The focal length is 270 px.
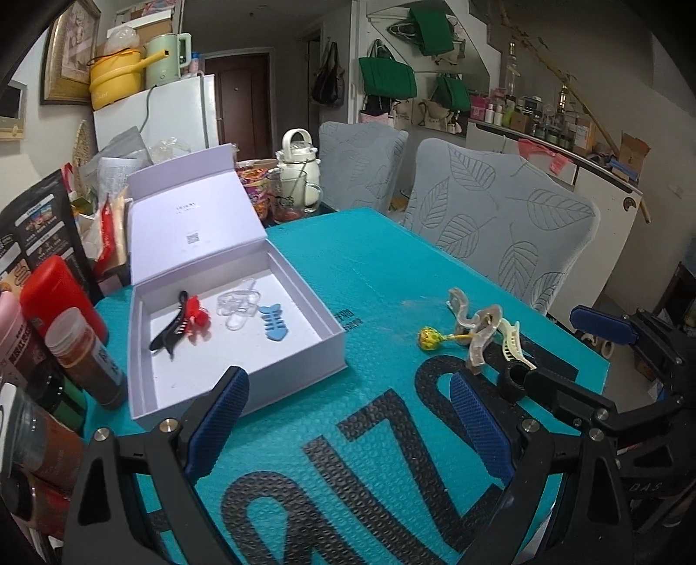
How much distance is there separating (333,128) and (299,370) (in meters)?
0.96

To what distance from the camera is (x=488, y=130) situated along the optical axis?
1237mm

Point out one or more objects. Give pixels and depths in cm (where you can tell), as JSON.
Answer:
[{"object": "kettle", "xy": [298, 174], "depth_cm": 53.2}, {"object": "clear clip", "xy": [237, 304]}, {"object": "blue fishbone clip", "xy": [274, 324], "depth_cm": 31.4}, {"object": "red canister", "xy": [57, 296]}, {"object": "red clip", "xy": [198, 311], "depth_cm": 29.7}, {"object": "open lilac box", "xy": [305, 343]}]

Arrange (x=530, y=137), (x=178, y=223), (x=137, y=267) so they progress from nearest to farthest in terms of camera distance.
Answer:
(x=137, y=267) → (x=178, y=223) → (x=530, y=137)

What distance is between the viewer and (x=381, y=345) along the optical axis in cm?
30.4

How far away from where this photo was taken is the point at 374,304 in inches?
14.15

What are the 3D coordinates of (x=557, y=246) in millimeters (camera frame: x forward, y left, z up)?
(385, -400, 91)

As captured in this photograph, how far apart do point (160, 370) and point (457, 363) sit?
1.164 ft

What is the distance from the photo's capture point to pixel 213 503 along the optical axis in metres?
0.16

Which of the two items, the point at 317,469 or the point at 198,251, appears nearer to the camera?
the point at 317,469

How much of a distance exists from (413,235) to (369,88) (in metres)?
1.62

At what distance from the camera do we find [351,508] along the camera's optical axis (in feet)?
0.55

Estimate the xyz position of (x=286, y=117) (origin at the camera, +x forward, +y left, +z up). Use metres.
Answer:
(2.865, 0.779, 2.310)

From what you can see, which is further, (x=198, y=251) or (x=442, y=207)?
(x=442, y=207)

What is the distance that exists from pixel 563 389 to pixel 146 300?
45.5 cm

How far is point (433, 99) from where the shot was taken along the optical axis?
183.7cm

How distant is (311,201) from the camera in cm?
55.2

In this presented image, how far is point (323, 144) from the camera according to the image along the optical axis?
924mm
